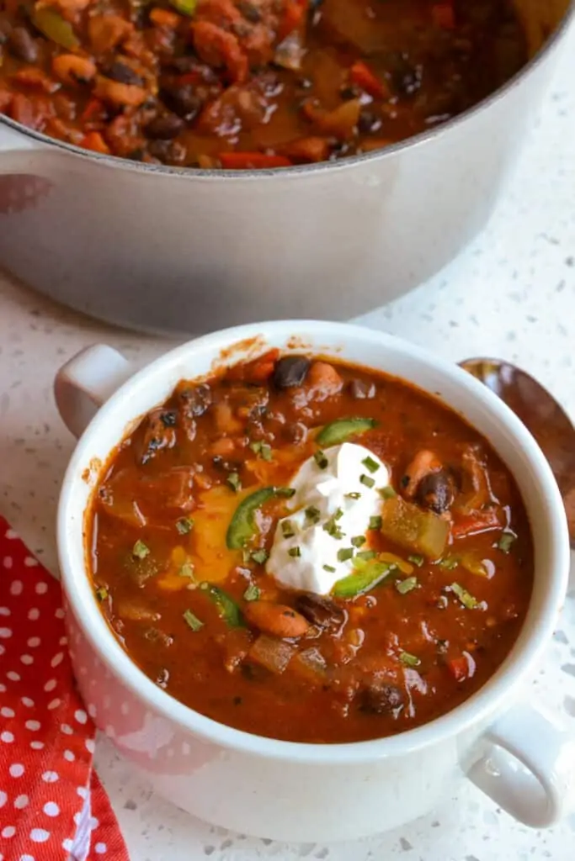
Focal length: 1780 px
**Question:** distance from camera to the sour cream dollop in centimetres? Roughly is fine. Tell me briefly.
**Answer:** 42 centimeters or so.

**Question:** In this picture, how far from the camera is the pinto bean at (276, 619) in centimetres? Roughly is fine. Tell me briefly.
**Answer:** 41 centimeters, roughly.

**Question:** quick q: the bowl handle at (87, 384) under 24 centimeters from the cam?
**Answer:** Nope

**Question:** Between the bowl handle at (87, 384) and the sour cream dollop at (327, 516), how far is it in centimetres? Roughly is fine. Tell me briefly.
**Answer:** I get 7 centimeters.

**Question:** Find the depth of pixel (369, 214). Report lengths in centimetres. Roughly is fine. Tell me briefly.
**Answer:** 46 centimeters, roughly.

